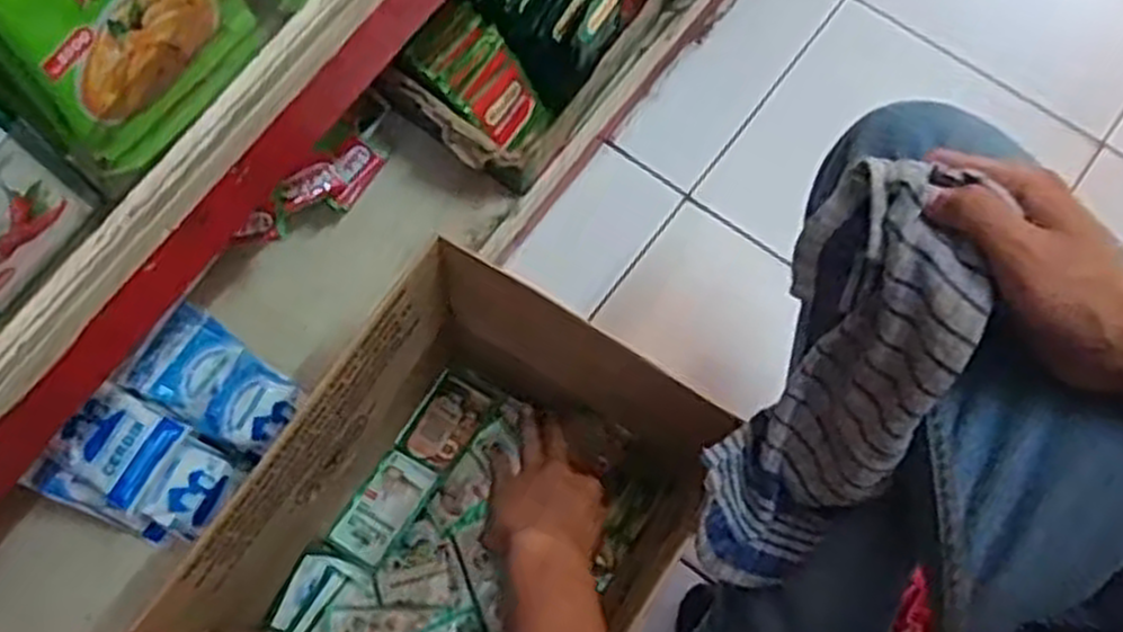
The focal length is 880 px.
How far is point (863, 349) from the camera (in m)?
0.459
